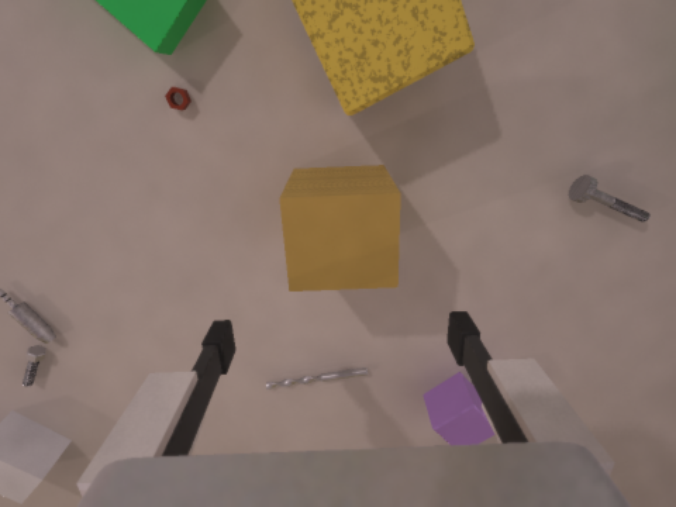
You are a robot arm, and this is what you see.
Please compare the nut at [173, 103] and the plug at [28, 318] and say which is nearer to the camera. The nut, it seems.
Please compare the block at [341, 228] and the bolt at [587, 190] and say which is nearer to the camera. The block, it seems.
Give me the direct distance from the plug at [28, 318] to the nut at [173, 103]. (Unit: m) My estimate is 0.163 m.
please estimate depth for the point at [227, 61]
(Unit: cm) Maybe 18.2 cm.
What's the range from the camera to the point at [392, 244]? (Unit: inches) Around 6.2 in.
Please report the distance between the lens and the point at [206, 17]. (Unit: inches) Close to 6.9 in.
